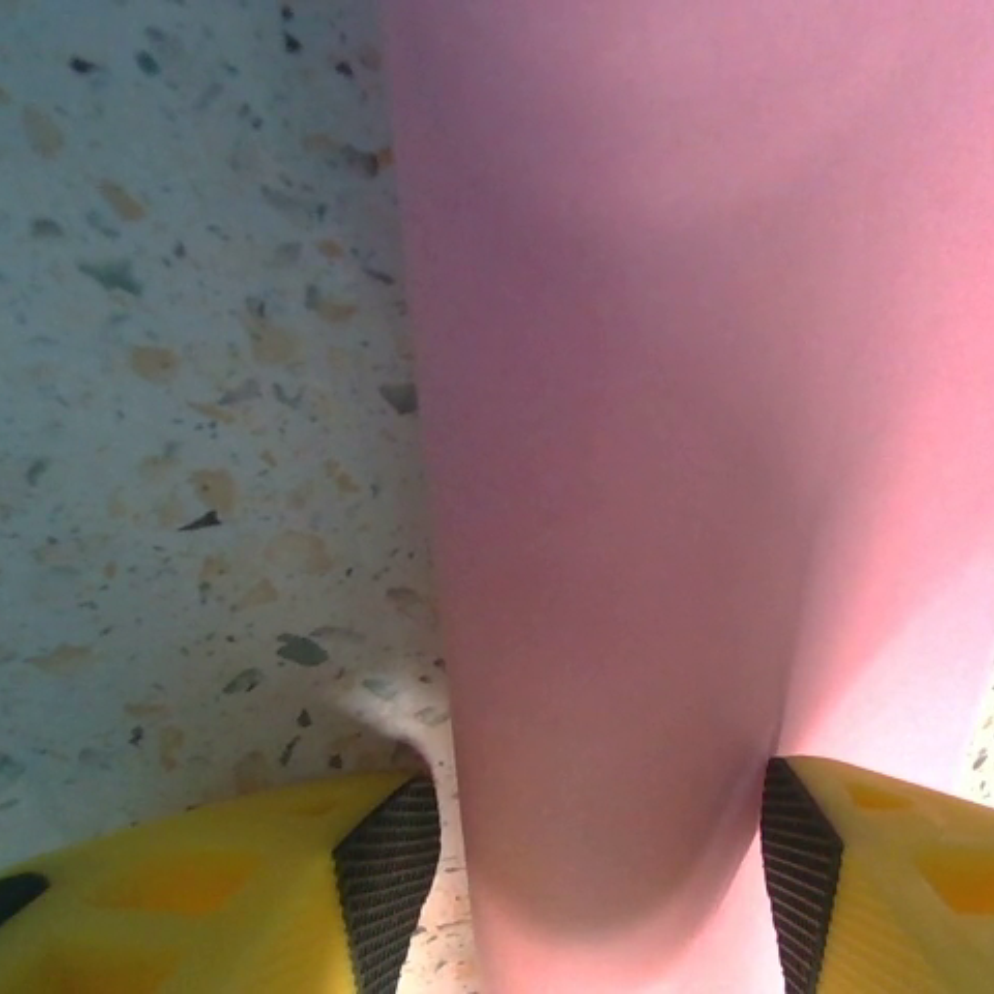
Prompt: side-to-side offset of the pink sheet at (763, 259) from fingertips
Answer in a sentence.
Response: It comes to 16 millimeters right.

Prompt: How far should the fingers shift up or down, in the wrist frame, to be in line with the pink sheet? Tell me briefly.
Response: A correction of 58 millimeters up.

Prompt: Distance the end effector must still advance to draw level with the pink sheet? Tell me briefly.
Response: 9 millimeters or so.

